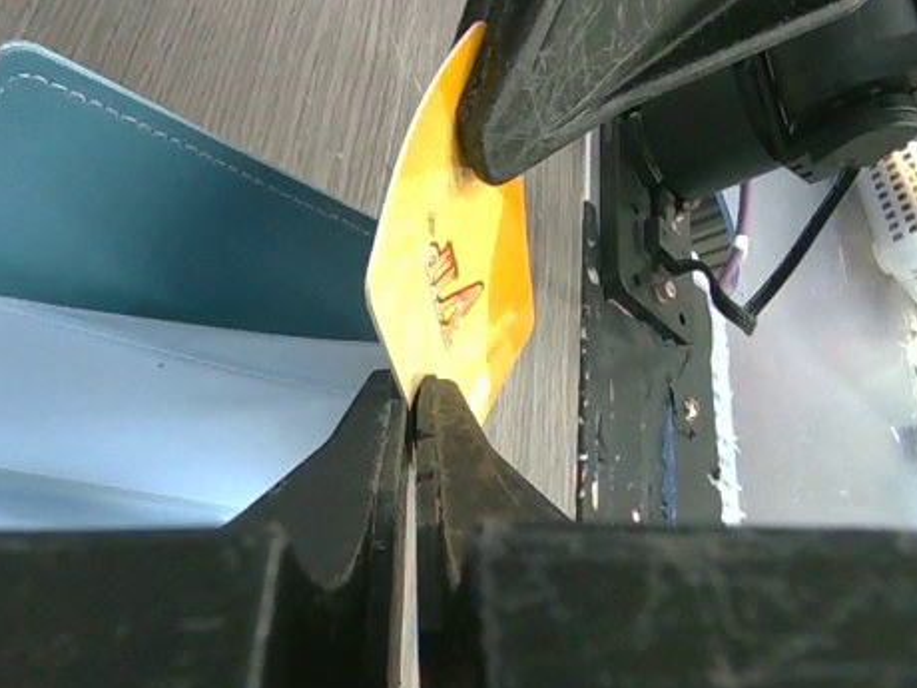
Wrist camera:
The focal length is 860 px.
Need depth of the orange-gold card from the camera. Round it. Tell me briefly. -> The depth is 14 cm.
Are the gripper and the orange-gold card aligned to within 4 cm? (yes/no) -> yes
